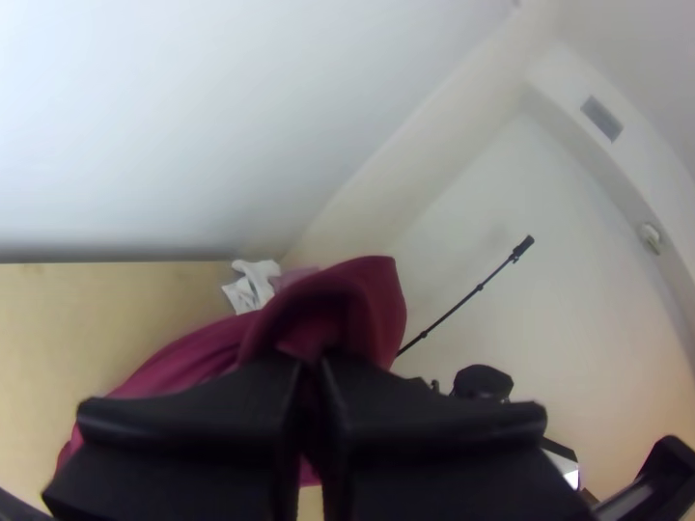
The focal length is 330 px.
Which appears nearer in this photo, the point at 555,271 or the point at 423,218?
the point at 555,271

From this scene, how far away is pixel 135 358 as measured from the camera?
0.410 meters

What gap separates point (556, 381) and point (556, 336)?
0.834 ft

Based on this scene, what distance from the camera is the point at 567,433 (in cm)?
142.1

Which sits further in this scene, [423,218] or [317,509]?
[423,218]

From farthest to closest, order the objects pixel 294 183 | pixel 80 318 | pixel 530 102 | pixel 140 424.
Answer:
pixel 530 102
pixel 294 183
pixel 80 318
pixel 140 424

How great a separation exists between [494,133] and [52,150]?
1.951 meters

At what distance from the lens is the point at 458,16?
0.730 meters

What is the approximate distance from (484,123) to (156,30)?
1.522 m

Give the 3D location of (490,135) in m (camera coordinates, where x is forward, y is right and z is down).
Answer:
(1.661, 0.820, -0.696)

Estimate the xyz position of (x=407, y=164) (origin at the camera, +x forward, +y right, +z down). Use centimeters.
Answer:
(127.5, 24.5, -38.0)

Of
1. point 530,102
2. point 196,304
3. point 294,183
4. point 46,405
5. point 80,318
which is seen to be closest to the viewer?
point 46,405

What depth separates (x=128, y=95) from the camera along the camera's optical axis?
394mm

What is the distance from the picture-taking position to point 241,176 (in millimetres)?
742

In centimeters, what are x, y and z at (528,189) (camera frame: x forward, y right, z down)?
(166.4, 103.5, -40.0)

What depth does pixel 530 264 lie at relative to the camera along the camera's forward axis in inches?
61.78

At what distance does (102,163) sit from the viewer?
44.6 cm

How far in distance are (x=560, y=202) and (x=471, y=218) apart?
0.553m

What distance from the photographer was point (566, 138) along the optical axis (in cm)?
147.7

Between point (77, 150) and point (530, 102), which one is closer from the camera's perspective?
point (77, 150)

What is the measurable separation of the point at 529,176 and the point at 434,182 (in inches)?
23.50

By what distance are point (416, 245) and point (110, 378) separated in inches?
68.25

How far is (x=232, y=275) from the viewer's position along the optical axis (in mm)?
744
